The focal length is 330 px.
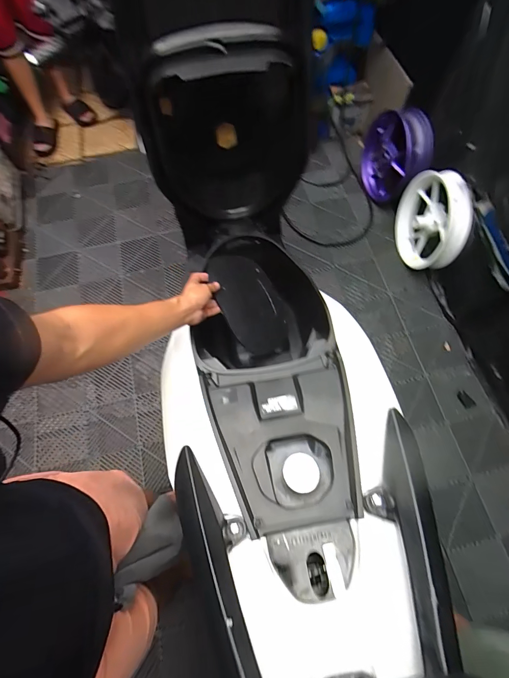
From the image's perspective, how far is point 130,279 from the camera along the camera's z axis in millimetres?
1627

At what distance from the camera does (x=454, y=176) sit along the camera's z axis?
49.99 inches

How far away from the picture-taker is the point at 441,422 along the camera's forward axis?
1.326 m

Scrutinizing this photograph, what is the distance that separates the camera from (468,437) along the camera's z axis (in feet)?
4.194

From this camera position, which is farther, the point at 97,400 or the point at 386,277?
the point at 386,277

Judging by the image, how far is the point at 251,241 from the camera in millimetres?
842

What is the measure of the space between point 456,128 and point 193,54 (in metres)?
1.140

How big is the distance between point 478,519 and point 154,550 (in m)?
1.170

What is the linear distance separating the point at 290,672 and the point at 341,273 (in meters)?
1.452

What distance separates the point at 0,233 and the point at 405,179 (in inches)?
75.11

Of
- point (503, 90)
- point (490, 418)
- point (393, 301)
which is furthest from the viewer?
point (393, 301)

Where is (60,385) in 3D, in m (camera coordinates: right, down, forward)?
(-0.845, 0.203, 1.415)

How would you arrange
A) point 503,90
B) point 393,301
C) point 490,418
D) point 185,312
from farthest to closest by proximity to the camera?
1. point 393,301
2. point 490,418
3. point 503,90
4. point 185,312

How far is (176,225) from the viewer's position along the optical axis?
1686mm

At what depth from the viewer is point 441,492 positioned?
1.161 metres

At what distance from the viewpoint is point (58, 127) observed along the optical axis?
1.977 meters

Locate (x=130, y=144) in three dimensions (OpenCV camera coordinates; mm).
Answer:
(-748, -1178, 1968)

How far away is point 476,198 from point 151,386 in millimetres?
1469

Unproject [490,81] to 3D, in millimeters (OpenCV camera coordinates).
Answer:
(752, -820, 1037)

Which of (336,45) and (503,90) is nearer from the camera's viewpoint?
(503,90)

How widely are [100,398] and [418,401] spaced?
134.6 centimetres

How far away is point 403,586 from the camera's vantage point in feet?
1.332

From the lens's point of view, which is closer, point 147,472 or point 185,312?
point 185,312
